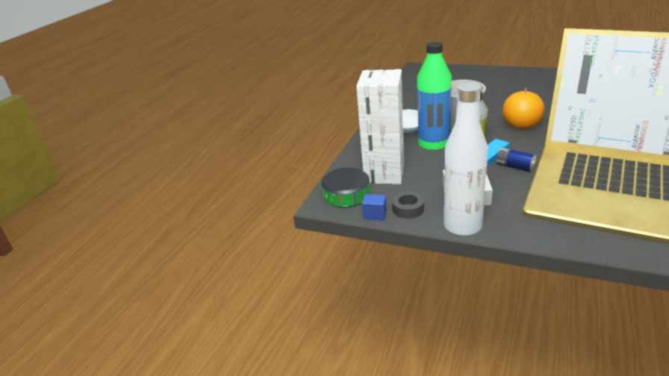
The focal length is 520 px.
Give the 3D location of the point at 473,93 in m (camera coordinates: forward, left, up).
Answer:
(0.695, -0.184, 0.126)

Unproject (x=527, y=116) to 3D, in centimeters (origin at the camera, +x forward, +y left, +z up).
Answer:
(102.4, -37.9, 14.1)

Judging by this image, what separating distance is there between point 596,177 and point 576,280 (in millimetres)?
801

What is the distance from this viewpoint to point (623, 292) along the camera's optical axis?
4.950ft

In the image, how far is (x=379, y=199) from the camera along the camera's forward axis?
0.849 meters

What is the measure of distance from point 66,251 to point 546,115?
1.714 m

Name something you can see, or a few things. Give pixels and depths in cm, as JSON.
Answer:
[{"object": "can", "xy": [346, 186], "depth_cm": 88.8}, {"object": "battery", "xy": [516, 159], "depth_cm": 92.8}, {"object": "block", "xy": [374, 207], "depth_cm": 84.4}, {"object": "bottle", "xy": [434, 99], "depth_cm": 98.0}]

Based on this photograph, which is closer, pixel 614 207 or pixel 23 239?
pixel 614 207

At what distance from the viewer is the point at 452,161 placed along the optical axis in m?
0.746

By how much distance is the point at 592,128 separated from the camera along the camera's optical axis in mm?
944

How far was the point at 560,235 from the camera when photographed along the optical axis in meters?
0.783

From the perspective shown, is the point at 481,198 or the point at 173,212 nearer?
the point at 481,198

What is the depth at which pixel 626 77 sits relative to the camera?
2.955 ft

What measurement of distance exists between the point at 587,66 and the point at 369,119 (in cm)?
40.3

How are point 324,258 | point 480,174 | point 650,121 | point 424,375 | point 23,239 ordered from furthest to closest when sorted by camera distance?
point 23,239 → point 324,258 → point 424,375 → point 650,121 → point 480,174

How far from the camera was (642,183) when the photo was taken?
850 mm

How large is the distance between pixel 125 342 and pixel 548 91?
52.82 inches

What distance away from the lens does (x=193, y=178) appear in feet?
7.559
